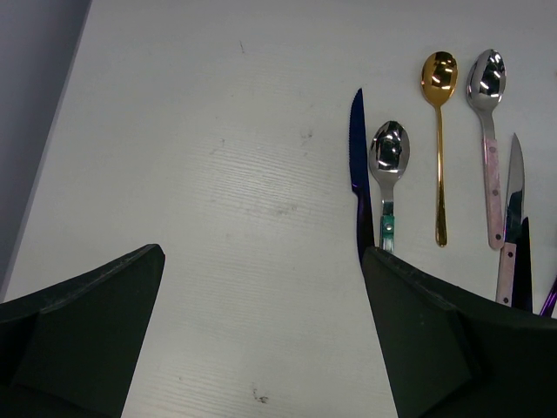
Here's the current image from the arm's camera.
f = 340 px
(1) For the quickest grab of the teal-handled silver spoon at (389, 151), should the gripper parked at the right or left edge of the picture be used?
Solution: Right
(2) Would lifting the gold spoon at (439, 71) straight up in the picture leave it on the right side of the image?
Solution: Yes
